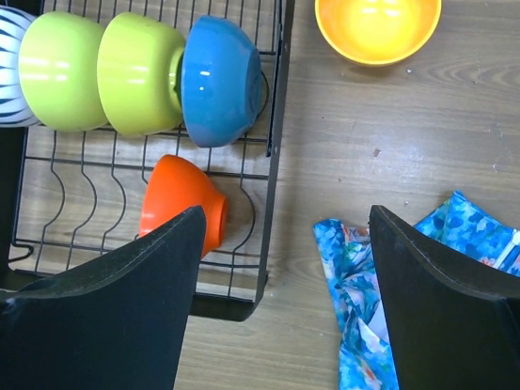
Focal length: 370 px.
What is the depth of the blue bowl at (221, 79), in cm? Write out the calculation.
True size ≈ 10.6 cm
Edge pixels: (221, 19), (221, 146)
Apparent size = 146 − 19 = 127 px
Depth = focal length × true size ÷ apparent size = 370 × 10.6 ÷ 127 = 30.9 cm
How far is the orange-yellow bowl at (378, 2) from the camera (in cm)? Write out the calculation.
True size ≈ 11.2 cm
Edge pixels: (315, 5), (440, 5)
Apparent size = 440 − 315 = 125 px
Depth = focal length × true size ÷ apparent size = 370 × 11.2 ÷ 125 = 33.2 cm
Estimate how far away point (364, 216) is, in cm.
37.9
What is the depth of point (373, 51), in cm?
36.7
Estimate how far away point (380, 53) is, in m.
0.365
